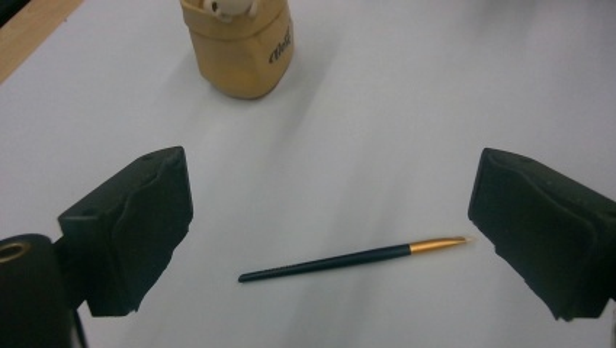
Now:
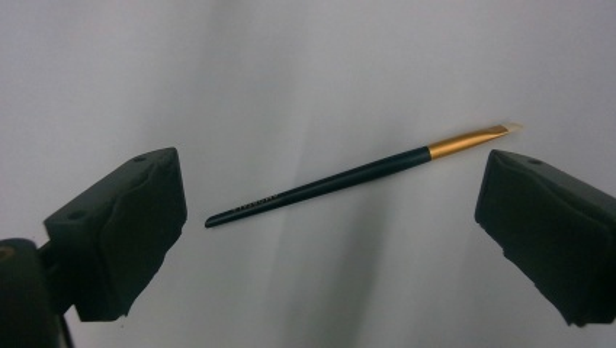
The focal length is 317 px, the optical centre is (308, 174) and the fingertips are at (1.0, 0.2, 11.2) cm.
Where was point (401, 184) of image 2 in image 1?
[390, 270]
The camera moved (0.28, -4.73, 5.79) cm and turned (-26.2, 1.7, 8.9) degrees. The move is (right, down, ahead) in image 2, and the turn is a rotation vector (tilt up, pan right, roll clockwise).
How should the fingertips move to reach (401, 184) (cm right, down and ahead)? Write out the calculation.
In image 1: (390, 270)
Lens distortion: small
Corrected for the turn = (390, 270) rotated by (26.2, -1.7, -8.9) degrees = (380, 109)
Parallax in y = 109 - 184 = -75 px
Pixels from centre = 109 - 174 = -65 px
Depth = (focal length * move down - pixels from centre * move ahead) / parallax = (317 * (-4.73) - (-65) * 5.79) / (-75) = (-1499.41 - (-376.35)) / (-75) = -1123.06 / (-75) = 15.0 cm
Right of the camera = (x - centre x) * depth / focal length = (401 - 308) * 15.0 / 317 = 4.4 cm
Down from the camera = (y - centre y) * depth / focal length = (184 - 174) * 15.0 / 317 = 0.5 cm
From the fingertips = (right, down, depth) - fingertips = (4.4, 0.5, 15.0) - (1.0, 0.2, 11.2) = (3.4, 0.3, 3.8) cm
Would the fingertips close on that exact spot? no
